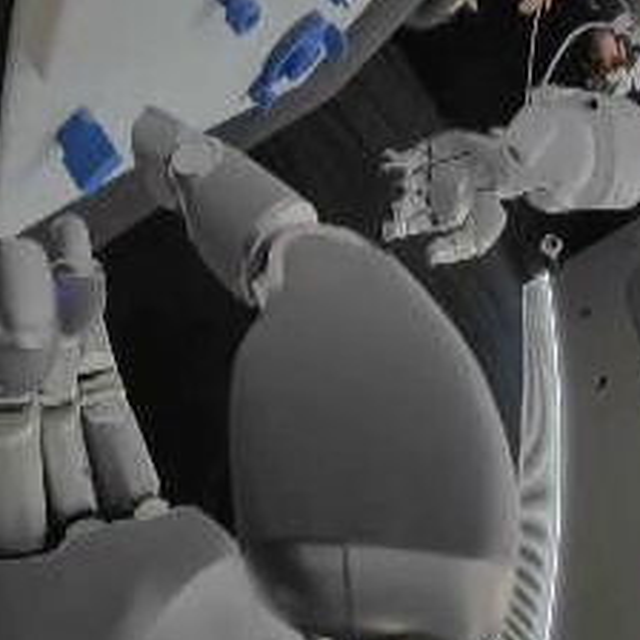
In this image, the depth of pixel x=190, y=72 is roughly 18.2 centimeters.
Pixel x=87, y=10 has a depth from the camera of 7.5 centimeters.
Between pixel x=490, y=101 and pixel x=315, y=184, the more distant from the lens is pixel x=490, y=101.
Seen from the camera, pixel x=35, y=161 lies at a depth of 12.9 centimeters.
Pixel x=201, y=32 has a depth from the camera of 14.1 centimeters.
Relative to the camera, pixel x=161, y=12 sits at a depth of 10.5 centimeters.
